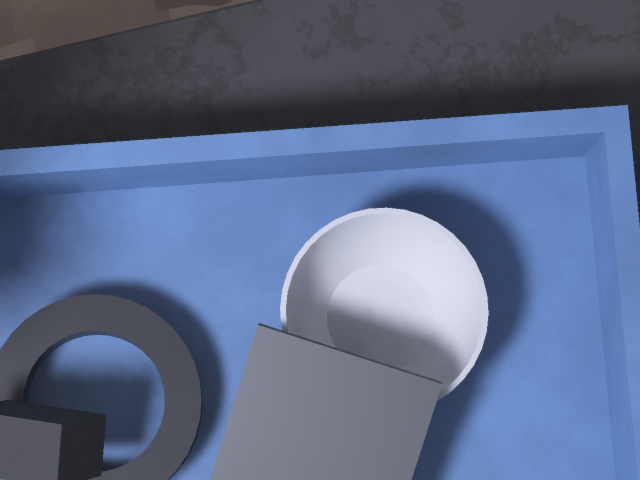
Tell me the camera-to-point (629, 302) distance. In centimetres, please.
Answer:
About 116 cm
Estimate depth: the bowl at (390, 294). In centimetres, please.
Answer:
About 123 cm
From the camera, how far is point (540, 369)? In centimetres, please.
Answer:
About 123 cm
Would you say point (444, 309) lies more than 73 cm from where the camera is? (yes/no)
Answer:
Yes
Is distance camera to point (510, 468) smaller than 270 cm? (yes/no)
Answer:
Yes
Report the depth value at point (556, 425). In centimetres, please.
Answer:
About 122 cm
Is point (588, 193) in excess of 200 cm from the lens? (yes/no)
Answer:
No
